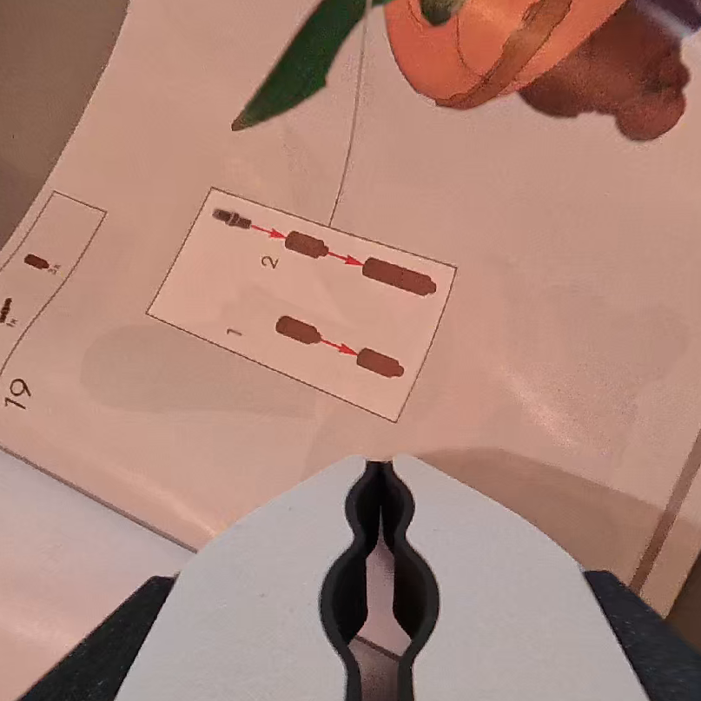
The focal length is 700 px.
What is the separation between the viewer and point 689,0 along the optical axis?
16.2cm

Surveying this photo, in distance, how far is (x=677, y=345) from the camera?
5.62 inches

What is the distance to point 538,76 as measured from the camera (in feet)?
0.55

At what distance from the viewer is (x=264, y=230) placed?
17.7 centimetres

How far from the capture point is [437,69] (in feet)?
0.59

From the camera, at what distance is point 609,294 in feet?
0.49

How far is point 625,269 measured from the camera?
0.15 metres

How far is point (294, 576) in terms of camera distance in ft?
0.30
